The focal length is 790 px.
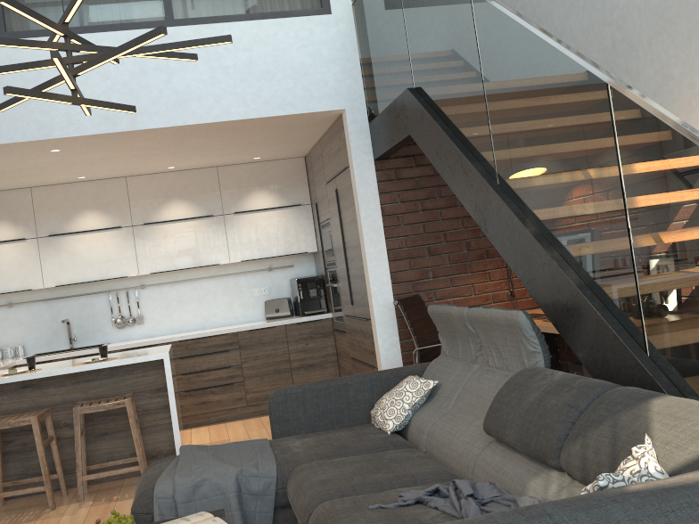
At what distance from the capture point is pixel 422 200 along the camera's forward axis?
5.84 metres

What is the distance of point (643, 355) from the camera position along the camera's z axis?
2.67 m

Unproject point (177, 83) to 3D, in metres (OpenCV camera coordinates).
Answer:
(-1.20, -1.25, 5.50)

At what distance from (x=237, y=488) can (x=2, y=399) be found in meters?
2.68

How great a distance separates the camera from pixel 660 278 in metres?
2.54

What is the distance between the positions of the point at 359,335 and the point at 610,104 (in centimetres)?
390

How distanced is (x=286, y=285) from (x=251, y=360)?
990 mm

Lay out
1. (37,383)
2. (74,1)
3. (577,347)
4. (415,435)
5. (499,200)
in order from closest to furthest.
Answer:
(74,1)
(577,347)
(499,200)
(415,435)
(37,383)

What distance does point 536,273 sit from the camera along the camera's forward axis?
3.33m

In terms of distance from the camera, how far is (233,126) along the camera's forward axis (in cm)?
577

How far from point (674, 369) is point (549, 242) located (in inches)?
34.3

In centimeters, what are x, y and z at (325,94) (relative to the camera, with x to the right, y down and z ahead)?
(-17, -122, 571)

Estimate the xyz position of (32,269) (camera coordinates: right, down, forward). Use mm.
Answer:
(-2919, 70, 7238)

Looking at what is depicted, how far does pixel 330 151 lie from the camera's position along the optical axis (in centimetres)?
649

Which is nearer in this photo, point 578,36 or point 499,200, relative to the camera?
point 499,200

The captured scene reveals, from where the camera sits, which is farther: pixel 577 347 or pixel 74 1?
pixel 577 347

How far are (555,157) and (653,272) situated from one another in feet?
2.39

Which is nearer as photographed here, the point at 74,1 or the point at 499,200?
the point at 74,1

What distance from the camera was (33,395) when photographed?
215 inches

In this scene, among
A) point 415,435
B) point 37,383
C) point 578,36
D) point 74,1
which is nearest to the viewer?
point 74,1

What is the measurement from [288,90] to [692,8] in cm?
274

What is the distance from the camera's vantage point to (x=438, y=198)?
5.85 metres

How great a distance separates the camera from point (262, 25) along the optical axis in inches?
222
